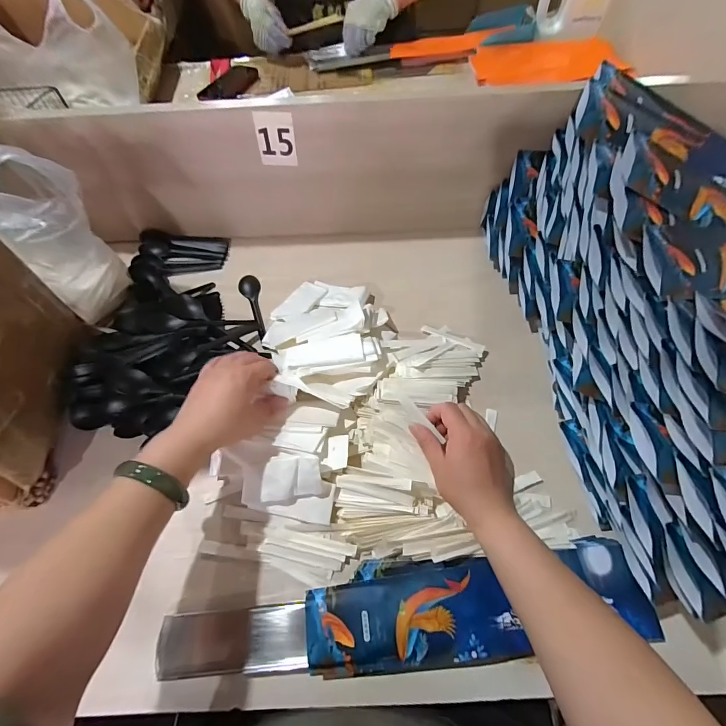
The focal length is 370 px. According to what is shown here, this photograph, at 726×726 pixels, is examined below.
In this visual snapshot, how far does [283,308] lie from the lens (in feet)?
1.81

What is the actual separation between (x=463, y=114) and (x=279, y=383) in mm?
435

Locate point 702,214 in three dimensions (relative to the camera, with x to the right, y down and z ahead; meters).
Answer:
(0.348, -0.153, 0.385)

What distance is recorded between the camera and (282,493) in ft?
1.36

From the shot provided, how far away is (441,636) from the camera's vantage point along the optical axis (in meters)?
0.35

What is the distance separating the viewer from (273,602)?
39.6 cm

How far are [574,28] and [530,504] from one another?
99.9cm

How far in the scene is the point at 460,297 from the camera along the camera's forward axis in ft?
1.87

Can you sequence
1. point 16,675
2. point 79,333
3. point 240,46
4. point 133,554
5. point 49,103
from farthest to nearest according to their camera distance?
point 240,46 > point 49,103 > point 79,333 > point 133,554 > point 16,675

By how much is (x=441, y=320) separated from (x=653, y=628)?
410mm

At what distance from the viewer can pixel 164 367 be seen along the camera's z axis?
0.48 metres

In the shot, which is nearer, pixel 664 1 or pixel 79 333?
pixel 79 333

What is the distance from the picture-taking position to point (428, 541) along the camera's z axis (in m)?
0.38

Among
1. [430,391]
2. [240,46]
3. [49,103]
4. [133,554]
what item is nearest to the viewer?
[133,554]

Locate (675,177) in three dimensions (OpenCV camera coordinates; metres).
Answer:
(0.316, -0.187, 0.379)

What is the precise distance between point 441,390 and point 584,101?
1.156ft

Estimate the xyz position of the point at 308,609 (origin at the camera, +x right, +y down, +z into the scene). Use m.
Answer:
(-0.053, 0.241, 0.366)

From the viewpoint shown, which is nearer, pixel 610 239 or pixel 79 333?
pixel 610 239

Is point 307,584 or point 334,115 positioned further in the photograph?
point 334,115

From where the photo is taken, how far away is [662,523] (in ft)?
1.04

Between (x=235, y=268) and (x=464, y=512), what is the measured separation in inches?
19.31

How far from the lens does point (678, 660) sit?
0.35 meters

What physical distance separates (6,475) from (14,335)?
149 mm
